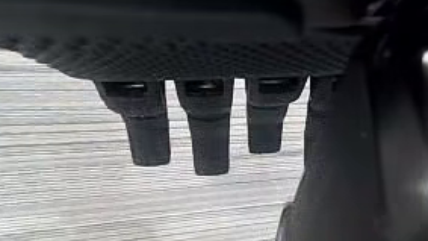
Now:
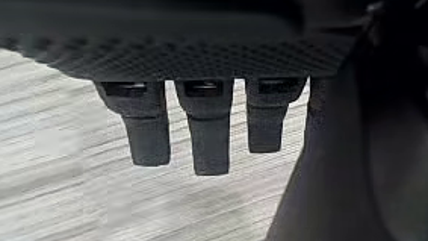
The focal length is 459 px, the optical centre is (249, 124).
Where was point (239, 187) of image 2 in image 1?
[110, 197]
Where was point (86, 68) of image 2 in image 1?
on the gripper
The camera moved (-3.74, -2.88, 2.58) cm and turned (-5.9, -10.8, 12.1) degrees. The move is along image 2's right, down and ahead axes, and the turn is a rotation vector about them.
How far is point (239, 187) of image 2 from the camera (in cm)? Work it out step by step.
In image 1: (110, 197)
Lens distortion: small
Corrected for the turn = (110, 197) rotated by (5.9, 10.8, -12.1) degrees = (213, 165)
Parallax in x = 213 - 239 = -26 px
Pixels from centre = 213 - 249 = -36 px
Depth = (focal length * move right - pixels from centre * move ahead) / parallax = (459 * (-3.74) - (-36) * 2.58) / (-26) = (-1716.66 - (-92.88)) / (-26) = -1623.78 / (-26) = 62.5 cm
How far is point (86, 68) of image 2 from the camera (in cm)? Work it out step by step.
In image 1: it moves with the camera, so can't triangulate
Depth by eye ~ 9.6 cm
